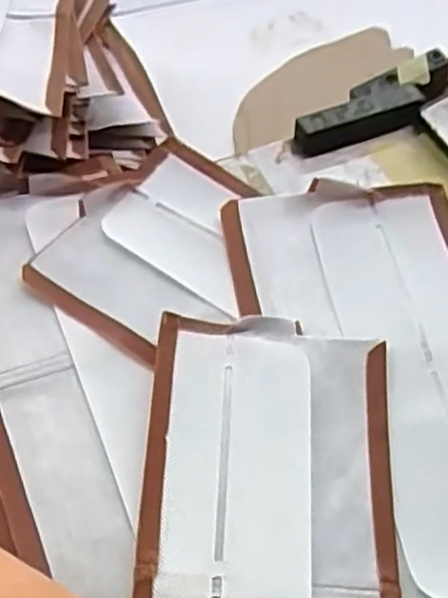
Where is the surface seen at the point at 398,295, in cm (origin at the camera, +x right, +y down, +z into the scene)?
(8.6, -0.1, 34.8)

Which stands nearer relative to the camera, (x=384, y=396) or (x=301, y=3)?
(x=384, y=396)

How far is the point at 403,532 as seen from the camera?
11.02 inches

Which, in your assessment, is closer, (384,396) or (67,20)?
(384,396)

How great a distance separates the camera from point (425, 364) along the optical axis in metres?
0.324

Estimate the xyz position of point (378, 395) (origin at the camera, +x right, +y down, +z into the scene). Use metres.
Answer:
(0.070, 0.045, 0.317)

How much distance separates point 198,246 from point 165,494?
0.141 m

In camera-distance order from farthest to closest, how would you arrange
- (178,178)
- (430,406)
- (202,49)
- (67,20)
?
(202,49)
(67,20)
(178,178)
(430,406)

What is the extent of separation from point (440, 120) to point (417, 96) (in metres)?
0.029

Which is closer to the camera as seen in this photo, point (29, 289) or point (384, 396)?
point (384, 396)

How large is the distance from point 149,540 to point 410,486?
113 millimetres

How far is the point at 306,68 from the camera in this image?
69.1cm

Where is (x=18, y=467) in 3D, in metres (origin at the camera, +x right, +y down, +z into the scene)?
(-0.089, 0.073, 0.299)

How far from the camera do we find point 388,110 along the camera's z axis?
1.399ft

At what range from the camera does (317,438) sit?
11.79 inches

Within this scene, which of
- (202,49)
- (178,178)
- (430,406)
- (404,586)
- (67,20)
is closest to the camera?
(404,586)

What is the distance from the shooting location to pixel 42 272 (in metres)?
0.355

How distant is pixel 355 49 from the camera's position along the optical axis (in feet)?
2.305

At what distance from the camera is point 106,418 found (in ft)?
1.000

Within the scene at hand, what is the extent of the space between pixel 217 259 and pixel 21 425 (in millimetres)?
130

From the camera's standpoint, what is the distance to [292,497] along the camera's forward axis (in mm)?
283

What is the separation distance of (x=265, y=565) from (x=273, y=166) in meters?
0.236

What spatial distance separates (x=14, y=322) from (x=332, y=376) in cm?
15.3
